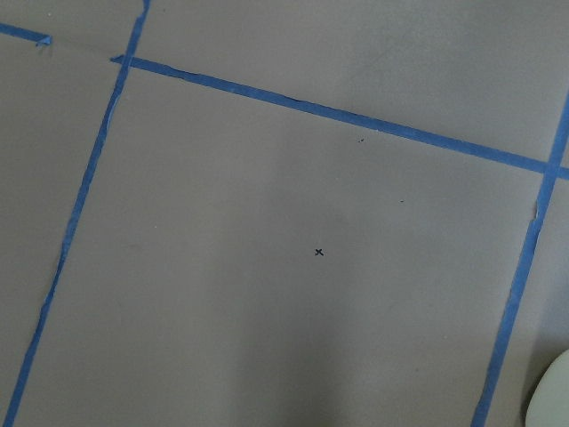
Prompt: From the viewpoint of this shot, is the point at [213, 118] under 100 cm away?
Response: yes

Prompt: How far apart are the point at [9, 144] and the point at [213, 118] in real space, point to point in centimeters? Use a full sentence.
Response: Measured point to point, the point at [9, 144] and the point at [213, 118] are 21.4 cm apart.

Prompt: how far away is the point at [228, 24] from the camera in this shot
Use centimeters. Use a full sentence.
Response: The picture puts the point at [228, 24] at a depth of 39.1 cm.

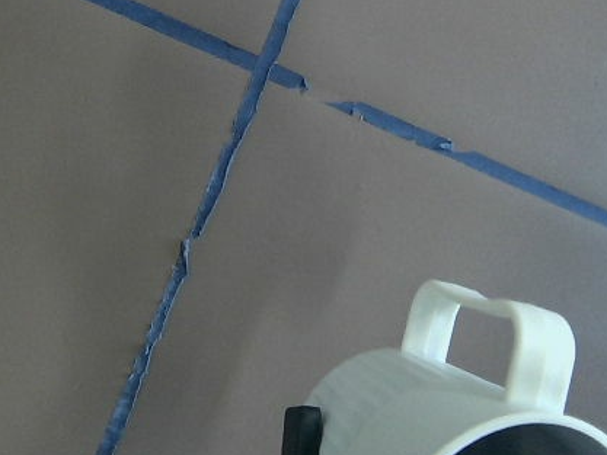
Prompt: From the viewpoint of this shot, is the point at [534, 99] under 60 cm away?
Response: yes

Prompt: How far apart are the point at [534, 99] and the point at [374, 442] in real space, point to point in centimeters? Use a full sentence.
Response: Measured point to point, the point at [534, 99] and the point at [374, 442] are 27.8 cm apart.

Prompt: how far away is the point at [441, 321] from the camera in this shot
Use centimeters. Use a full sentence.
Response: The picture puts the point at [441, 321] at a depth of 30.0 cm.

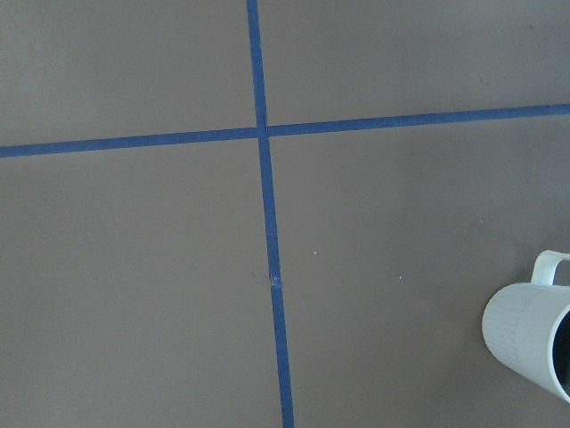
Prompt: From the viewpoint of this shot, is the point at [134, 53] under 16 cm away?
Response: no

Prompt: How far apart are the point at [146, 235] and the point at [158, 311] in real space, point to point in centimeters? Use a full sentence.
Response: Measured point to point, the point at [146, 235] and the point at [158, 311] are 6.6 cm apart.

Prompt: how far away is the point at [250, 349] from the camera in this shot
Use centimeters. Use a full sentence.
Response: The picture puts the point at [250, 349] at a depth of 35.8 cm.

